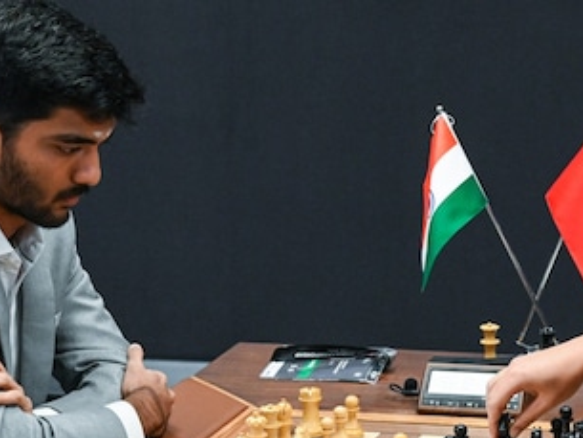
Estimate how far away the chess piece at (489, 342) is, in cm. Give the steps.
Edge pixels: (490, 320), (489, 359)
Physical size ≈ 7.2 cm
Apparent size = √((490 − 489)² + (359 − 320)²) = 39 px
Focal length ≈ 1750 px
Distance = focal length × physical size / apparent size = 1750 × 7.2 / 39 = 323.1 cm
